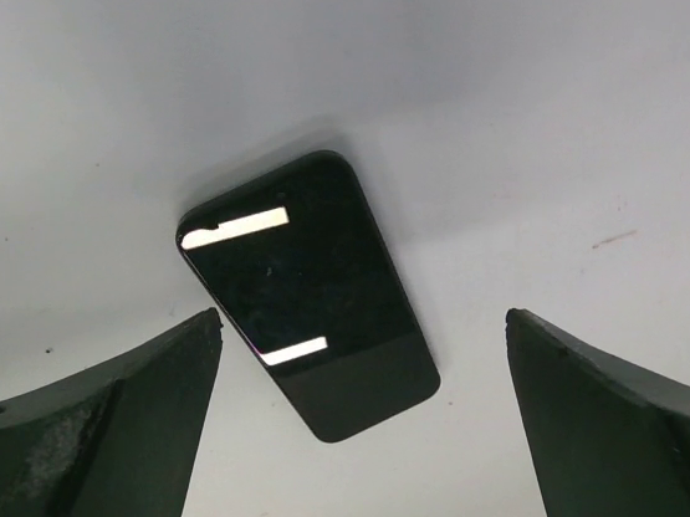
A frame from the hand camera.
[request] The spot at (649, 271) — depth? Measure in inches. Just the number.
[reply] 10.1
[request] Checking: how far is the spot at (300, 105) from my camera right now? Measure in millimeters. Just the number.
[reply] 171
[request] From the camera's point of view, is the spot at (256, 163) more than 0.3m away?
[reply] no
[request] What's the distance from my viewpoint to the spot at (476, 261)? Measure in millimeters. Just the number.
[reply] 224
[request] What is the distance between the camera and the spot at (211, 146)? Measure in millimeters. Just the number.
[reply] 171
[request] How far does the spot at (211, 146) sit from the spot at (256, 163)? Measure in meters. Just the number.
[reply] 0.016
